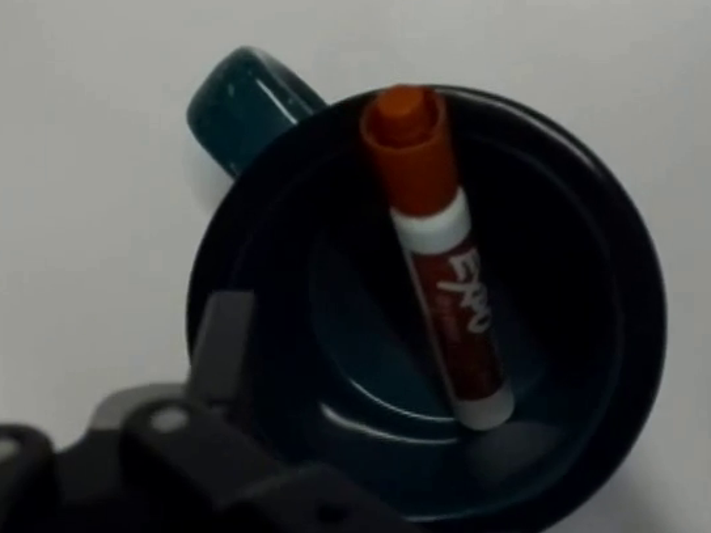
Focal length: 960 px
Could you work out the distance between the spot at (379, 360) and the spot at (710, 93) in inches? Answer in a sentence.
distance from the spot at (379, 360) to the spot at (710, 93) is roughly 4.9 in
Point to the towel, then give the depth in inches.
I don't see the towel anywhere in the frame.
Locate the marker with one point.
(445, 261)
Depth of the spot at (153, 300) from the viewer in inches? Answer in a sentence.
The depth of the spot at (153, 300) is 12.3 in.
